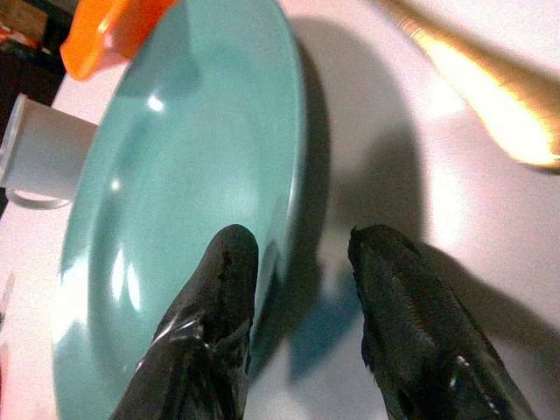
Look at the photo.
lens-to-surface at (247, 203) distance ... 13.6 cm.
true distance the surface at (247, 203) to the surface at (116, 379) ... 12.1 cm.
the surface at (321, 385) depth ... 9.9 cm.
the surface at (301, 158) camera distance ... 9.4 cm.
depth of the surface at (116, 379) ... 17.9 cm.
